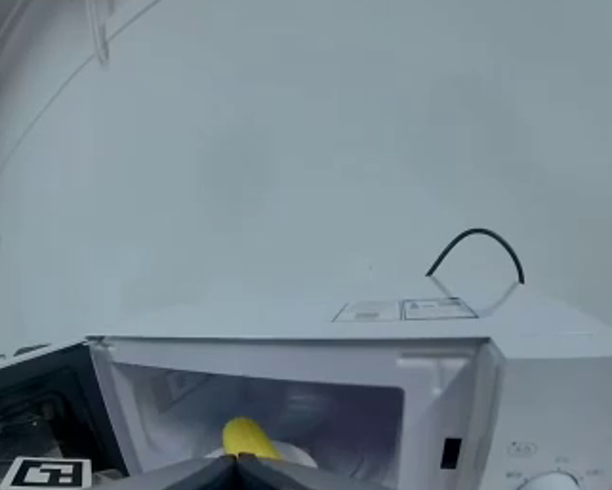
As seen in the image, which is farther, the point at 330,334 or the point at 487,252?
the point at 487,252

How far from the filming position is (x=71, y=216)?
3.216 feet

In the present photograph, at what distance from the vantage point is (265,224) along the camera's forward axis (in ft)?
2.389

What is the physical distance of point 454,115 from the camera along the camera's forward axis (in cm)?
60.0

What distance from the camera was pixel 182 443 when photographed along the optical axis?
289 millimetres

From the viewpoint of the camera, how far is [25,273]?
1.156 meters

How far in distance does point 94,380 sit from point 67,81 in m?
1.457

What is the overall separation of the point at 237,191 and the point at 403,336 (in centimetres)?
67.2

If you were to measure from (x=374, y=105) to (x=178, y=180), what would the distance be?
560 mm

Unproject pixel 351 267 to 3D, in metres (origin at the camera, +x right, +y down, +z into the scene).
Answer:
(0.105, 0.051, 0.670)

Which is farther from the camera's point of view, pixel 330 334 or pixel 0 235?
pixel 0 235

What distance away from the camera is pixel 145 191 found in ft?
2.772

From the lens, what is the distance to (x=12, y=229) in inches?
46.95

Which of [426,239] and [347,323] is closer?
[347,323]

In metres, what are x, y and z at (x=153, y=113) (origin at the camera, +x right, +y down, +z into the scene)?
(-0.463, -0.444, 0.832)

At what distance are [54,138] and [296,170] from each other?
1194 mm

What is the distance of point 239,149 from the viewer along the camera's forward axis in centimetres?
74.6

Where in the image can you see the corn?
(246, 437)
